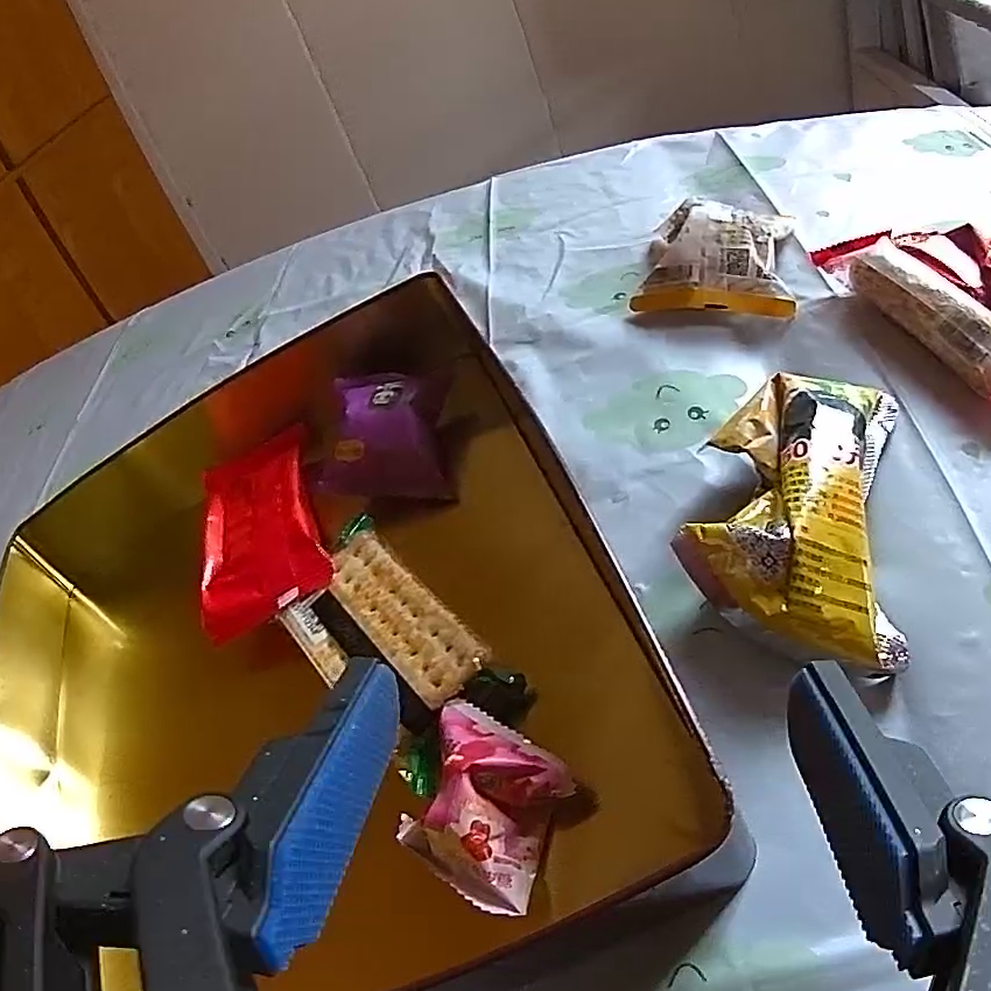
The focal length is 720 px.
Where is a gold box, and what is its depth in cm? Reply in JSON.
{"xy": [49, 691], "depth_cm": 26.4}
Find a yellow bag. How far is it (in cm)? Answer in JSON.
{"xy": [801, 540], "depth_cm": 19.5}
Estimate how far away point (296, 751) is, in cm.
8.7
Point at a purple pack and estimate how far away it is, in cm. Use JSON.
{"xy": [387, 435], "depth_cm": 28.1}
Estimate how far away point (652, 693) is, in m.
0.208
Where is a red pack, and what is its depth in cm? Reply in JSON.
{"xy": [259, 534], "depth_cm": 27.0}
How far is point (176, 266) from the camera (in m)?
1.240
